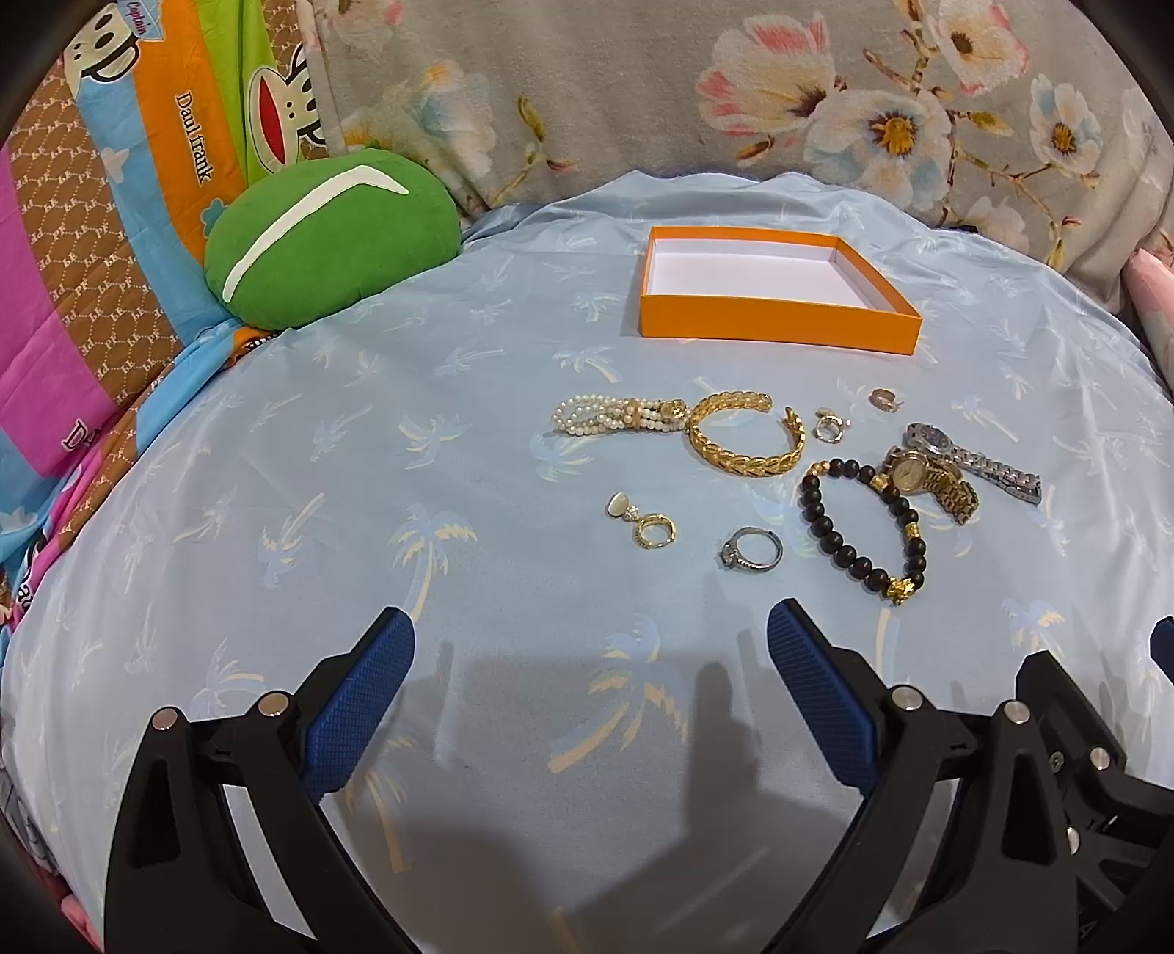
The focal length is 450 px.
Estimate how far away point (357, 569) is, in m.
0.18
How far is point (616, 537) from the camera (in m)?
0.18
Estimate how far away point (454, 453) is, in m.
0.23
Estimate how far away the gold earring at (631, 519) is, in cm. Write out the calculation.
Real size ≈ 3.2 cm
Edge pixels: (606, 506), (673, 542)
Size in pixels = sqrt((673 - 606)^2 + (542 - 506)^2) = 76 px
Distance = focal length * real size / size in pixels = 450 * 3.2 / 76 = 18.9 cm
